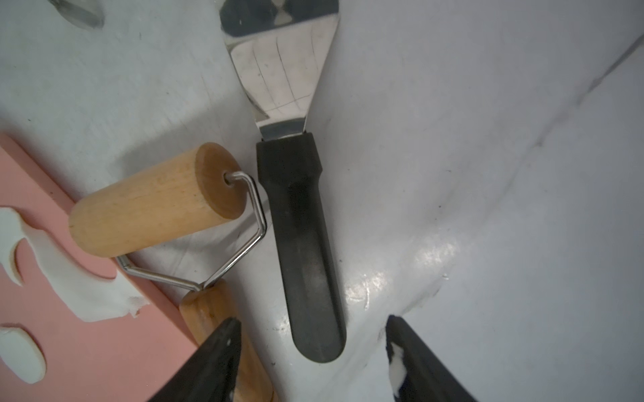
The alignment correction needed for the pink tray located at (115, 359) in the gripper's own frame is 18.1 cm to the left and 12.3 cm down.
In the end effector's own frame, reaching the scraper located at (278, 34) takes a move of 1.9 cm to the left, 10.7 cm up and 7.2 cm forward.
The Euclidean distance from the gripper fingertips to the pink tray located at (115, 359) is 22.6 cm.
